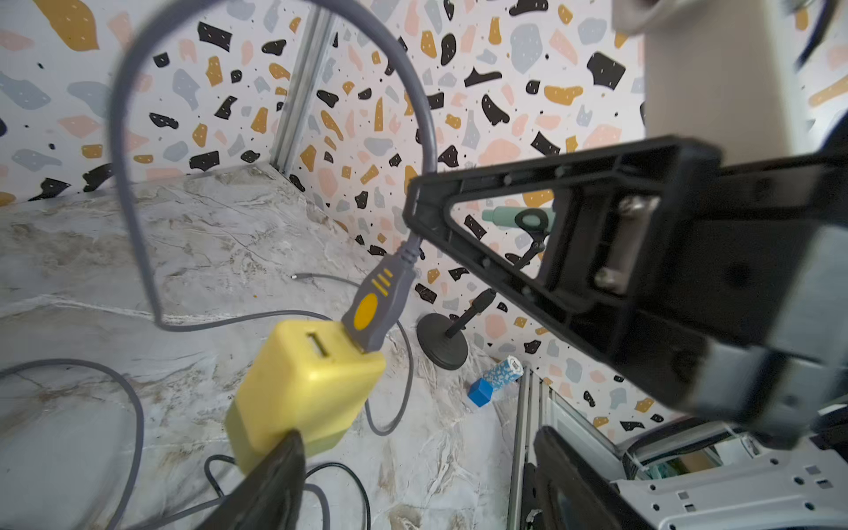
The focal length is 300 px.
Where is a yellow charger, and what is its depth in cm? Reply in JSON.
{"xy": [310, 380], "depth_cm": 8.2}
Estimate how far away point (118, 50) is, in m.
0.346
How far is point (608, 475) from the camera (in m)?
0.623
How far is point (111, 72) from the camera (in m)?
0.353
